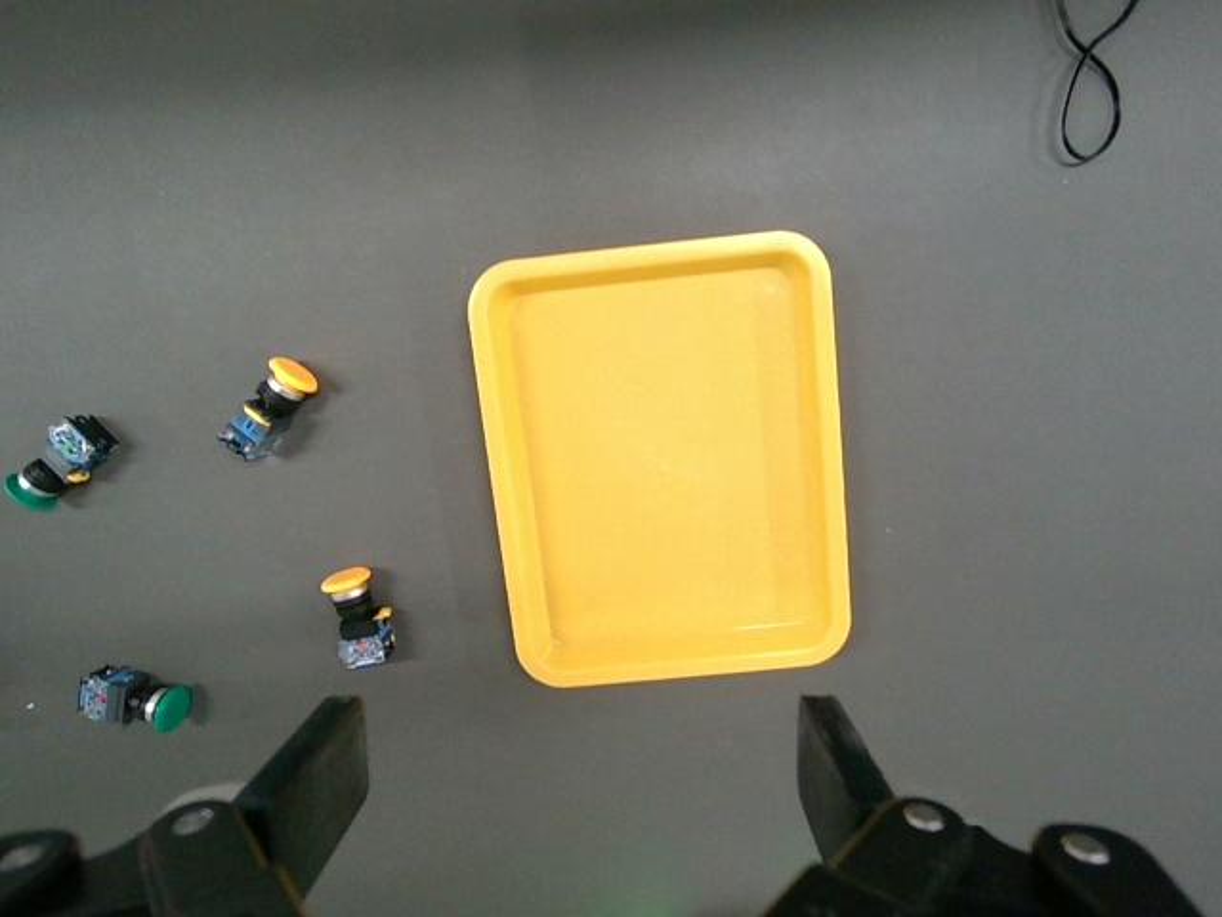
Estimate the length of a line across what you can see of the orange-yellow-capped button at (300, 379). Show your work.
Actual size ≈ 3.8 cm
Edges: (270, 364), (317, 388)
Size in the image = sqrt((317 - 270)^2 + (388 - 364)^2) = 53 px
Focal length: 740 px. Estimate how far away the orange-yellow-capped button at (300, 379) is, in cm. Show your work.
Distance = focal length * actual size / size in the image = 740 * 3.8 / 53 = 53.1 cm
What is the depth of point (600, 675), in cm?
58.5
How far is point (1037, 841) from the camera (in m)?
0.10
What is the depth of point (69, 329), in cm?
57.8
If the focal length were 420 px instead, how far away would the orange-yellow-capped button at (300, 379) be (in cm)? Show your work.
Distance = focal length * actual size / size in the image = 420 * 3.8 / 53 = 30.1 cm
